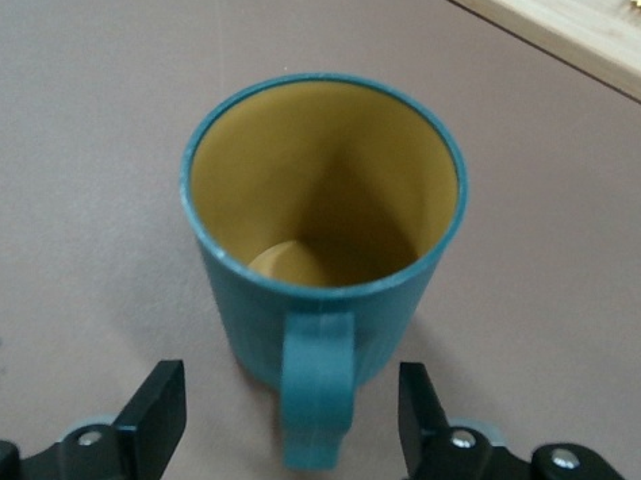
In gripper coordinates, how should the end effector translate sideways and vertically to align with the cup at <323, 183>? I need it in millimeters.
right: 10 millimeters, up: 67 millimeters
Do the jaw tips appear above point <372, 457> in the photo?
yes
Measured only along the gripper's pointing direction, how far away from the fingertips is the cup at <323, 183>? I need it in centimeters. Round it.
5 centimeters
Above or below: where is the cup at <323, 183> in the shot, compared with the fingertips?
above
